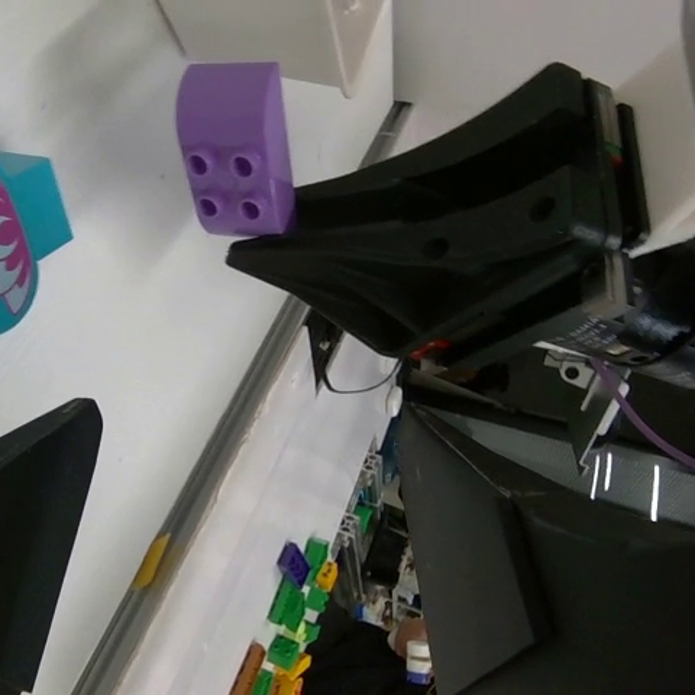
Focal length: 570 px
(1) How far are the gripper fingertips from the purple curved brick seen at 229,102, in centimeters? Answer in JSON.
Solution: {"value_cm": 9.9}
